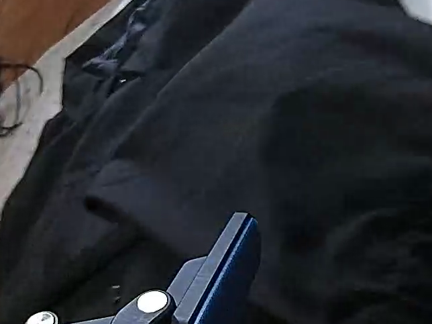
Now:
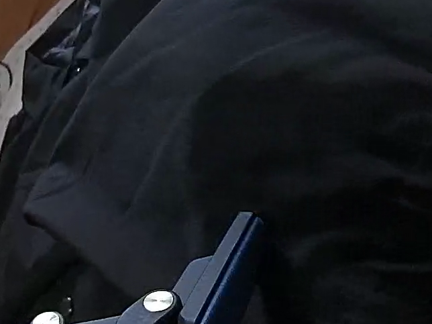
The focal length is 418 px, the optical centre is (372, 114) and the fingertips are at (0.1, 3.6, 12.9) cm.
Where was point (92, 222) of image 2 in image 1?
[160, 207]
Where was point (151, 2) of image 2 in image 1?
[219, 28]
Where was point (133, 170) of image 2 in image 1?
[204, 163]
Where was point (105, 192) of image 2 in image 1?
[173, 182]
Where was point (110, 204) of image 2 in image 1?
[178, 192]
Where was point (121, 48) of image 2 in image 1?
[198, 66]
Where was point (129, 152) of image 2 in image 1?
[200, 148]
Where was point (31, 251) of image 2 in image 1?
[78, 242]
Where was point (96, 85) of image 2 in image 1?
[167, 91]
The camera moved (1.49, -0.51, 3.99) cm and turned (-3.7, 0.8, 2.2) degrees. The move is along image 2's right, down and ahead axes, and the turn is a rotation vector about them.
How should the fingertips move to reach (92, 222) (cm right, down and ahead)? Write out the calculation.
In image 1: (160, 207)
Lens distortion: too large to triangulate
Depth by eye ≈ 13.5 cm
Right of the camera ≈ -11.1 cm
Down from the camera ≈ 4.3 cm
From the fingertips = (right, down, depth) − fingertips = (-11.1, 4.3, 13.5) − (0.1, 3.6, 12.9) = (-11.2, 0.7, 0.6) cm
Between the fingers? no
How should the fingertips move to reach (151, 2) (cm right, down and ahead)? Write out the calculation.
In image 1: (219, 28)
Lens distortion: too large to triangulate
Depth by eye ≈ 19.0 cm
Right of the camera ≈ -11.5 cm
Down from the camera ≈ -5.8 cm
From the fingertips = (right, down, depth) − fingertips = (-11.5, -5.8, 19.0) − (0.1, 3.6, 12.9) = (-11.6, -9.4, 6.1) cm
Between the fingers? no
